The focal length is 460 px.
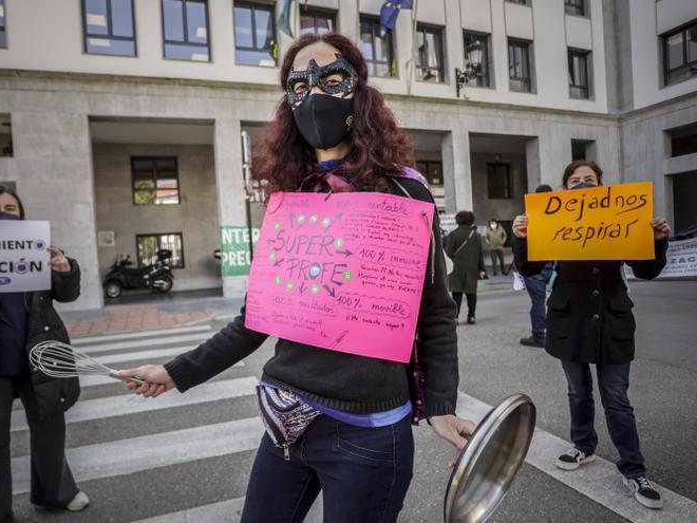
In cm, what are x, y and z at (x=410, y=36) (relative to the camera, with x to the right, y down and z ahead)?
(227, -842, 1738)

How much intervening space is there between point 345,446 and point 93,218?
46.1 feet

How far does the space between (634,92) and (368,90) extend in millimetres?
24085

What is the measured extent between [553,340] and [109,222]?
727 inches

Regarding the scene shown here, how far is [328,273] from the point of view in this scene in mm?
1448

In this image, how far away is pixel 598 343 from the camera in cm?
306

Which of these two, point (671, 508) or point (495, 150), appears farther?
point (495, 150)

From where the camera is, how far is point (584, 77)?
70.5 feet

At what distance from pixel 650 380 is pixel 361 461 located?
4.99 metres

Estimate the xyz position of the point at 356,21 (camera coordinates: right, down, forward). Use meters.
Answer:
(0.25, -8.48, 16.32)

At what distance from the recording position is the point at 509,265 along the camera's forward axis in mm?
20807

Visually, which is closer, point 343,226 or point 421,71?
point 343,226

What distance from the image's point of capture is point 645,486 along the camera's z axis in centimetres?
287

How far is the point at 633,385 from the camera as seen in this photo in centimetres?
497

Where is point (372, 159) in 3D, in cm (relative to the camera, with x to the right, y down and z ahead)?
(7, -33, 148)

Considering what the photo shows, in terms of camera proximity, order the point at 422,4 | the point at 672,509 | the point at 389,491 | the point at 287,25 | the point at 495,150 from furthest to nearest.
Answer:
1. the point at 495,150
2. the point at 422,4
3. the point at 287,25
4. the point at 672,509
5. the point at 389,491

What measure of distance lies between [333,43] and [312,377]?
3.76ft

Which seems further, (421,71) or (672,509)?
(421,71)

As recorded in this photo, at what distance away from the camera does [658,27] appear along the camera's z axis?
19711 mm

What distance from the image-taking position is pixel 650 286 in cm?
1332

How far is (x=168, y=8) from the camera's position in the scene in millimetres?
14267

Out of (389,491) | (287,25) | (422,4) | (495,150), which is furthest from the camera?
(495,150)

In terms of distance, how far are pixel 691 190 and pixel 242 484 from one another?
2875cm
